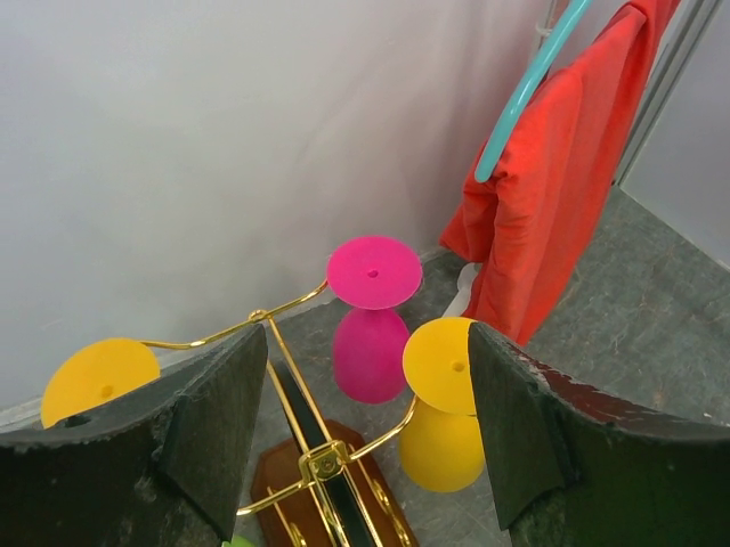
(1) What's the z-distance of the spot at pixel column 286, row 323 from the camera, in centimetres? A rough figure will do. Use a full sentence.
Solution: The picture puts the spot at pixel column 286, row 323 at a depth of 64 centimeters.
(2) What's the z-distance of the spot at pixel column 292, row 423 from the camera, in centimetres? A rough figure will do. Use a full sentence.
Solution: The picture puts the spot at pixel column 292, row 423 at a depth of 26 centimeters.
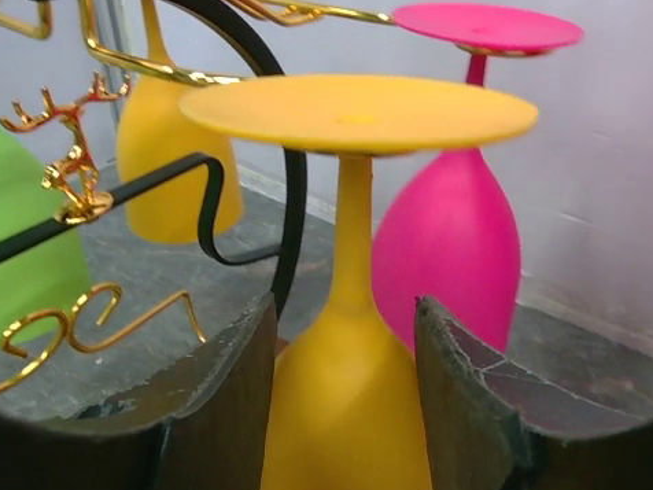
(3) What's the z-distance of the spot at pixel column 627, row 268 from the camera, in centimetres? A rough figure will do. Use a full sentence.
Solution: The picture puts the spot at pixel column 627, row 268 at a depth of 41 centimeters.
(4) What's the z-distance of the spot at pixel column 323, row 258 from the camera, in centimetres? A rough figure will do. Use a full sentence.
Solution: The picture puts the spot at pixel column 323, row 258 at a depth of 53 centimeters.
